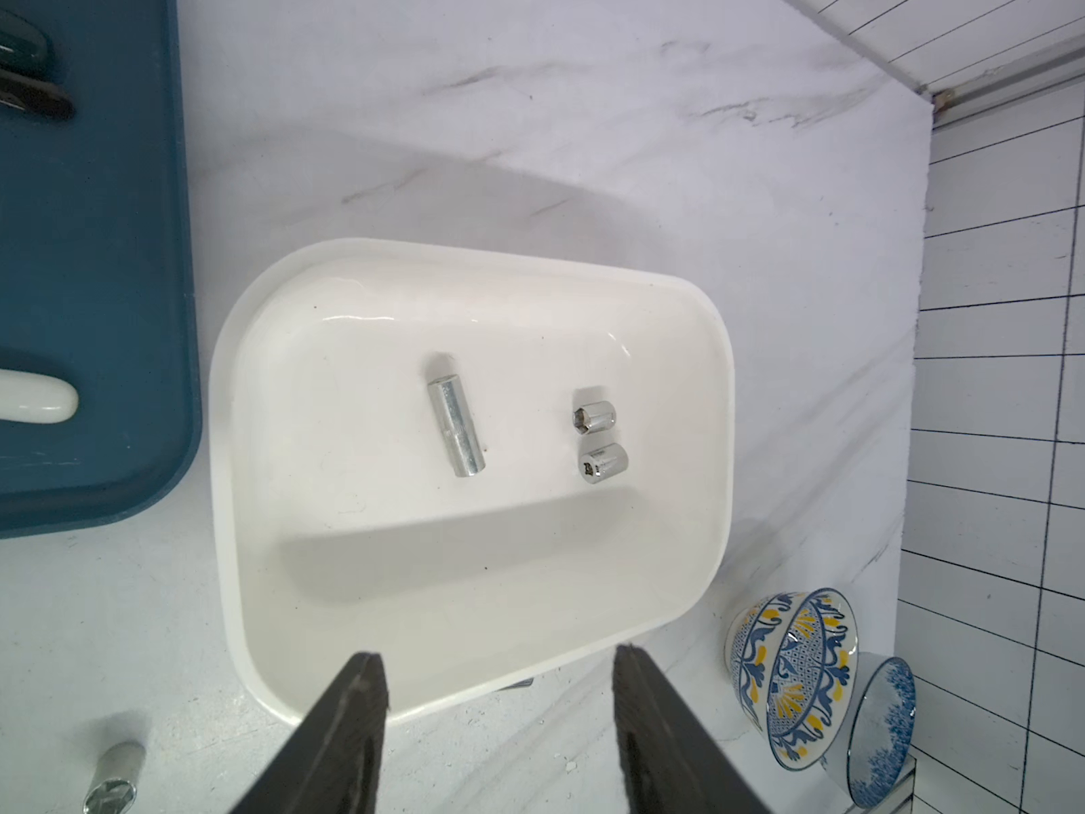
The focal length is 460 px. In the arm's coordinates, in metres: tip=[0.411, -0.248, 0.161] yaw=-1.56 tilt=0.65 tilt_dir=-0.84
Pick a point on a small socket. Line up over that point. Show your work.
Small socket: pixel (593, 416)
Going straight down, the gripper lands at: (336, 507)
Error right in the picture ≈ 0.142 m
Error up in the picture ≈ 0.035 m
Picture right, in the arm's axes = (cos(yaw), sin(yaw)) = (cos(-1.56), sin(-1.56)) = (0.011, -1.000)
Picture up, in the arm's axes = (-sin(yaw), cos(yaw)) = (1.000, 0.011)
Move = error right * picture right + error up * picture up = 0.142 * (0.011, -1.000) + 0.035 * (1.000, 0.011) = (0.037, -0.142) m
New position = tip + move = (0.411, -0.248) + (0.037, -0.142) = (0.448, -0.390) m
Distance to move = sqrt(0.037^2 + (-0.142)^2) = 0.147 m
Lined up to begin with (within 0.02 m)? 0.147 >= 0.02, so no
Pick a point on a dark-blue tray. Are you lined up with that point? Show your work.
Dark-blue tray: pixel (1, 227)
Going straight down, the gripper lands at: (336, 507)
Error right in the picture ≈ -0.108 m
Error up in the picture ≈ 0.105 m
Picture right, in the arm's axes = (cos(yaw), sin(yaw)) = (cos(-1.56), sin(-1.56)) = (0.011, -1.000)
Picture up, in the arm's axes = (-sin(yaw), cos(yaw)) = (1.000, 0.011)
Move = error right * picture right + error up * picture up = -0.108 * (0.011, -1.000) + 0.105 * (1.000, 0.011) = (0.104, 0.109) m
New position = tip + move = (0.411, -0.248) + (0.104, 0.109) = (0.515, -0.139) m
Distance to move = sqrt(0.104^2 + 0.109^2) = 0.151 m
Lined up (within 0.02 m)? 0.151 >= 0.02, so no
